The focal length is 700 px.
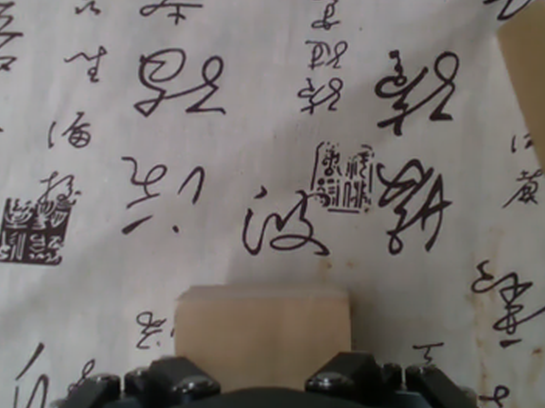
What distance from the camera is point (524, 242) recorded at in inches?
12.39

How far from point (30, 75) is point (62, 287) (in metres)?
0.095

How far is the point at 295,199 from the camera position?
1.027 ft

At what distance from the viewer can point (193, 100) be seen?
0.312 metres

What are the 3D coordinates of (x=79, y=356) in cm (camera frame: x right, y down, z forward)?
(-8.4, 6.6, 31.1)

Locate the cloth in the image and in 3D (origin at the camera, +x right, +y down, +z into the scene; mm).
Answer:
(84, 131), at (-84, -32, 311)

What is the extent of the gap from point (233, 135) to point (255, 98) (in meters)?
0.019

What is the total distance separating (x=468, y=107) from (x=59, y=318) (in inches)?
8.03

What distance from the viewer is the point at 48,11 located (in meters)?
0.312

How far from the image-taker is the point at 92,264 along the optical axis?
1.017 ft

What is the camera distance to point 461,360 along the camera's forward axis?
31.4cm

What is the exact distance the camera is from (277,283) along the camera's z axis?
31.3 cm

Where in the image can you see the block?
(263, 320)

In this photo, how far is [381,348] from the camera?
31.4cm

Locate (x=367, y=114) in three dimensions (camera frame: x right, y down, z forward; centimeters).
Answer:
(4.2, -4.0, 31.3)
